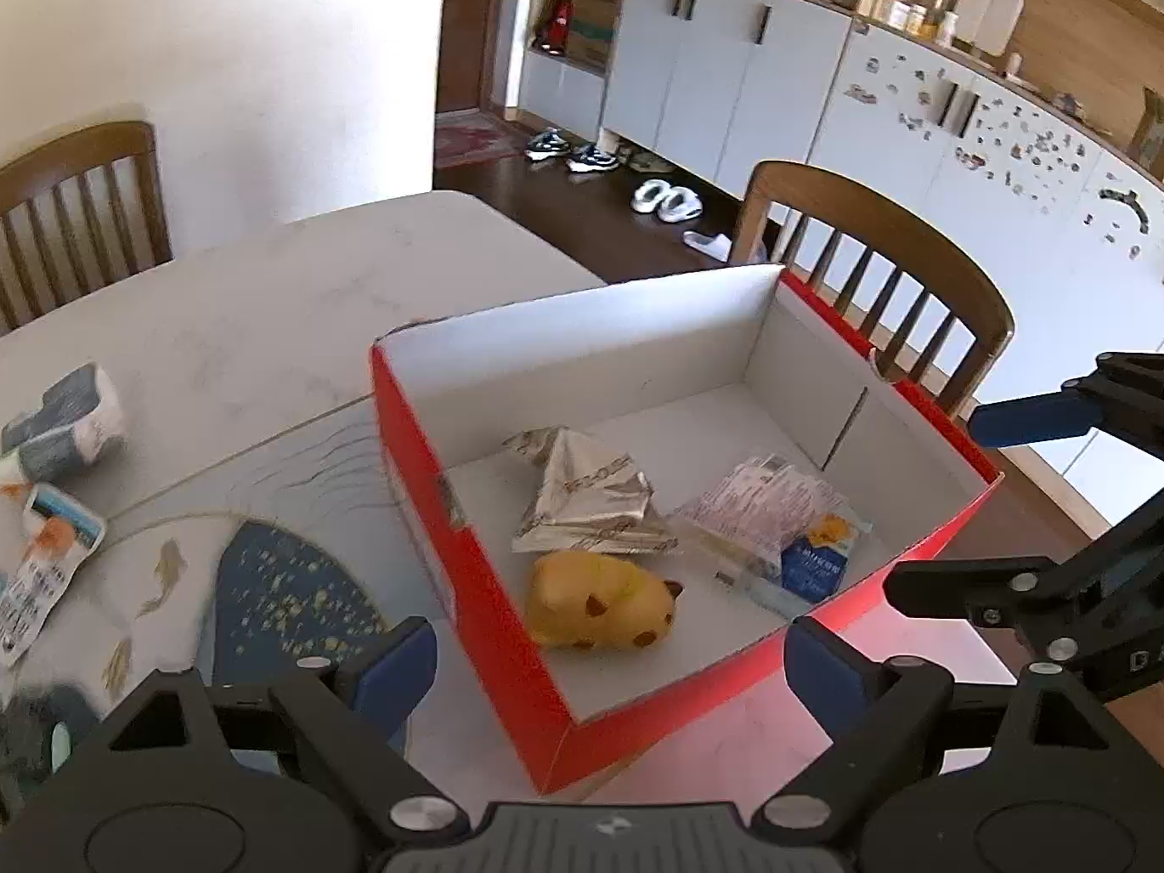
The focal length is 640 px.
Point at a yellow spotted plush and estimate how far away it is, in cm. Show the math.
Position in the image: (586, 599)
Opposite edges: (528, 595), (674, 608)
Size in pixels = √((674 − 528)² + (608 − 595)²) = 147 px
Real size ≈ 7.1 cm
Distance from the camera = focal length × real size ÷ size in pixels = 640 × 7.1 ÷ 147 = 30.9 cm
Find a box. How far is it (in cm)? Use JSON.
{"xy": [596, 1], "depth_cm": 211.4}
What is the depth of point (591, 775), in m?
0.28
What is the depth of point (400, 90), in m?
1.09
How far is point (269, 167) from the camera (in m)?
1.02
